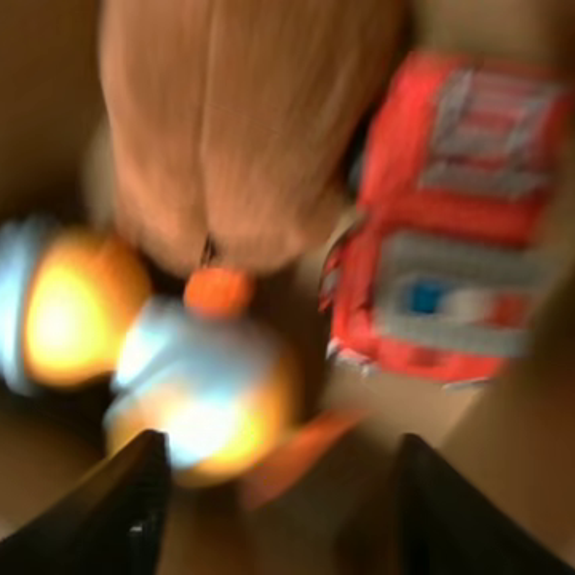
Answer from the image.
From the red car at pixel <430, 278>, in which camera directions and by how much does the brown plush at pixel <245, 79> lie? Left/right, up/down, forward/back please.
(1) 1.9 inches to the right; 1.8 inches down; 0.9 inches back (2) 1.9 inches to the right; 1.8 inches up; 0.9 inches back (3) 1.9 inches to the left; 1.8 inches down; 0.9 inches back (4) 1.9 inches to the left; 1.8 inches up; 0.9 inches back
4
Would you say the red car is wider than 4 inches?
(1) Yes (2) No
2
